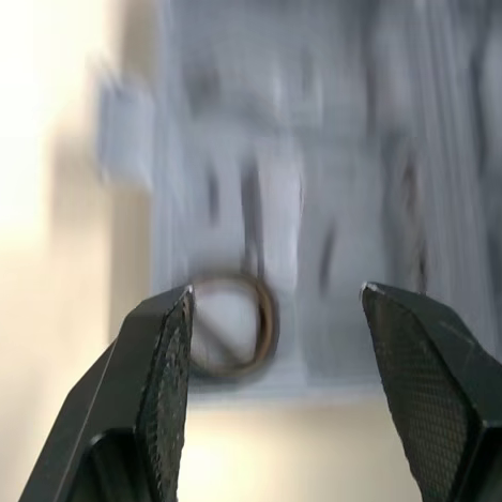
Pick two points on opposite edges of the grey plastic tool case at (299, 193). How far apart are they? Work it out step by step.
True size ≈ 13.8 cm
Edges: (153, 208), (478, 175)
Apparent size = √((478 − 153)² + (208 − 175)²) = 327 px
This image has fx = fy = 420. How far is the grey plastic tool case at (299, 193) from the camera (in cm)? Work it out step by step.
Depth = focal length × true size ÷ apparent size = 420 × 13.8 ÷ 327 = 17.7 cm
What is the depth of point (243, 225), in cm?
16.3
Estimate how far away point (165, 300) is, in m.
0.09
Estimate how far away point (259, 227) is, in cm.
16.4
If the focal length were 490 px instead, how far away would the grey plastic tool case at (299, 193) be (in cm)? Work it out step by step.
Depth = focal length × true size ÷ apparent size = 490 × 13.8 ÷ 327 = 20.7 cm
